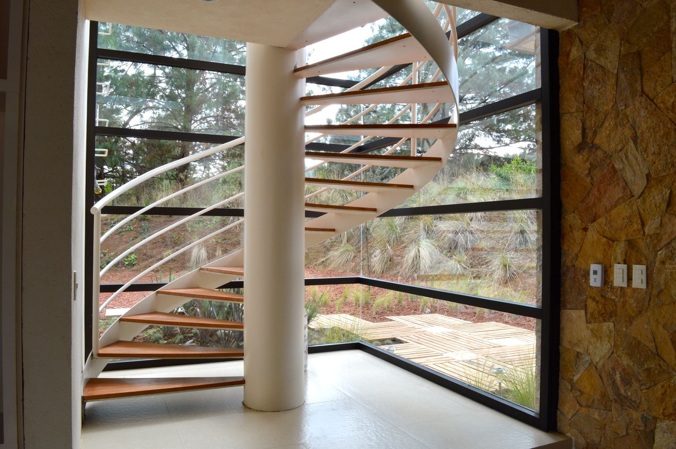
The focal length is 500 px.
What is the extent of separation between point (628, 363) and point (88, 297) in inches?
153

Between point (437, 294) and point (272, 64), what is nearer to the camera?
point (272, 64)

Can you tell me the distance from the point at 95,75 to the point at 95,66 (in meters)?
0.07

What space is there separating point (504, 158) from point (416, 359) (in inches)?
74.5

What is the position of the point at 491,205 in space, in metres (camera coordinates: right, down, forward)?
(1.08, -0.13, 3.55)

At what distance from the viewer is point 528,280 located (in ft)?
10.7

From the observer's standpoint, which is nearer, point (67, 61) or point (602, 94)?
point (67, 61)

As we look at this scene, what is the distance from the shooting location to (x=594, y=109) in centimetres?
283

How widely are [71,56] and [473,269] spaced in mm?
2927

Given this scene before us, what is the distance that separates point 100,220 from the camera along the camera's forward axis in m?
3.94

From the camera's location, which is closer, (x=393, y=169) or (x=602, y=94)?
(x=602, y=94)

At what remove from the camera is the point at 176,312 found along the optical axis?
178 inches

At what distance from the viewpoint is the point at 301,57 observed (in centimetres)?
361

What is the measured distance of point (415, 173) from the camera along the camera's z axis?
3.86 meters

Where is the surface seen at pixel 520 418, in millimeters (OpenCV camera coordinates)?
(1160, 1237, 3199)

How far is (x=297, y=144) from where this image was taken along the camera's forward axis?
3.50 metres

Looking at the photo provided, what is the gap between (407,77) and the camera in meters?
3.82

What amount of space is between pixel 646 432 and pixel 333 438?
164 centimetres

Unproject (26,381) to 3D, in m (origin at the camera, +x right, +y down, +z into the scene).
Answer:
(-1.08, 0.54, 1.75)

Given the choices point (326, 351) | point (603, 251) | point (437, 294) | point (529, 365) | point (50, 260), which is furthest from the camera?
point (326, 351)

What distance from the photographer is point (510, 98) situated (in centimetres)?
338

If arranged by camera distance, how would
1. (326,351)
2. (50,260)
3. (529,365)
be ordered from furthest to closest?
1. (326,351)
2. (529,365)
3. (50,260)

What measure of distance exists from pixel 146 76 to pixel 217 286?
76.1 inches
